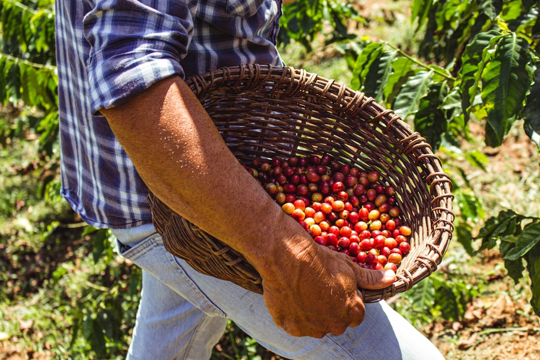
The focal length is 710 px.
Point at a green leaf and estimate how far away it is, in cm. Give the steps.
Position in the image: (506, 86)
Opposite edges: (493, 146), (515, 35)
Apparent span = √((515 − 493)² + (146 − 35)²) = 113 px
Physical span ≈ 15.0 cm
Distance from the camera = focal length × physical span ÷ apparent span = 710 × 15.0 ÷ 113 = 94.2 cm
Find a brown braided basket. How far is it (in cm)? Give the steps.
Position in the image: (306, 131)
Opposite edges: (189, 86), (451, 194)
Apparent span = √((451 − 189)² + (194 − 86)²) = 283 px
Physical span ≈ 37.6 cm
Distance from the camera = focal length × physical span ÷ apparent span = 710 × 37.6 ÷ 283 = 94.3 cm
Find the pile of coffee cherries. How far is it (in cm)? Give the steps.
Position in the image: (338, 206)
Opposite edges: (254, 160), (409, 250)
Apparent span = √((409 − 254)² + (250 − 160)²) = 179 px
Physical span ≈ 24.5 cm
Distance from the camera = focal length × physical span ÷ apparent span = 710 × 24.5 ÷ 179 = 97.2 cm
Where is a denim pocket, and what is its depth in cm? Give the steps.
Position in the image: (173, 272)
Opposite edges: (136, 244), (224, 314)
Apparent span = √((224 − 136)² + (314 − 244)²) = 112 px
Physical span ≈ 14.8 cm
Distance from the camera = focal length × physical span ÷ apparent span = 710 × 14.8 ÷ 112 = 93.8 cm
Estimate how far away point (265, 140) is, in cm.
101.6
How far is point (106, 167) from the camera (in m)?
0.919
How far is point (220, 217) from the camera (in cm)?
75.5
